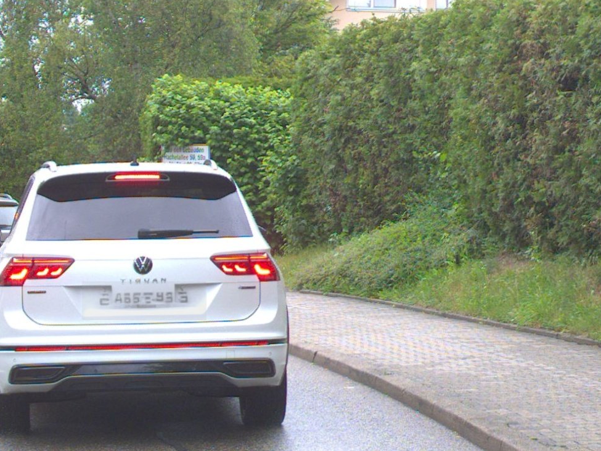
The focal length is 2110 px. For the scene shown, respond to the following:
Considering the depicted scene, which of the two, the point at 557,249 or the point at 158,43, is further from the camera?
the point at 158,43

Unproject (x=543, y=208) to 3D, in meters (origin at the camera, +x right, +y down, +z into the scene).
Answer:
(2.52, -0.17, 21.80)

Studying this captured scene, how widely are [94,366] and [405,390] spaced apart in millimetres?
3583

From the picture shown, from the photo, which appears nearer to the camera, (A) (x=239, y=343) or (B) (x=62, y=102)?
(A) (x=239, y=343)

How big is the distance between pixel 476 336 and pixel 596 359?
2.77 meters

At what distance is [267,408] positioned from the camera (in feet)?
40.5

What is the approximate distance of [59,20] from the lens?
4328 centimetres

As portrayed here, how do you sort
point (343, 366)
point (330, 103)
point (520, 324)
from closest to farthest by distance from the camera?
point (343, 366) → point (520, 324) → point (330, 103)

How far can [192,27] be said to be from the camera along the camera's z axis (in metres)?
44.4

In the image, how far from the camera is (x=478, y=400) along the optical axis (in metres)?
13.6

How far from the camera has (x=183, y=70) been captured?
142ft

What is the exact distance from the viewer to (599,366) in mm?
15704

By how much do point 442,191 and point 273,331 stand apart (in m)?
15.8

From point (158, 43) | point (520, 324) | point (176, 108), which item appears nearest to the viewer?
point (520, 324)

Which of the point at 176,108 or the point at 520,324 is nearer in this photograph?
the point at 520,324

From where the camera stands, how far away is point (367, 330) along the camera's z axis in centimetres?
1991

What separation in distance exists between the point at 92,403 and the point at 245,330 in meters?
1.11

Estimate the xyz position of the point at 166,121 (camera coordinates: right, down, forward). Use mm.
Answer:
(-2411, -1842, 38038)

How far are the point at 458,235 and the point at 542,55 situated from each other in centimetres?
393

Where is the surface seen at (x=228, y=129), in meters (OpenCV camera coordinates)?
(-1.22, -1.63, 36.08)

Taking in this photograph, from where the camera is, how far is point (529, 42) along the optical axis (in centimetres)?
2193

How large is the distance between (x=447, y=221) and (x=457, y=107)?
5.03ft

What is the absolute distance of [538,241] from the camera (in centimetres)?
2258
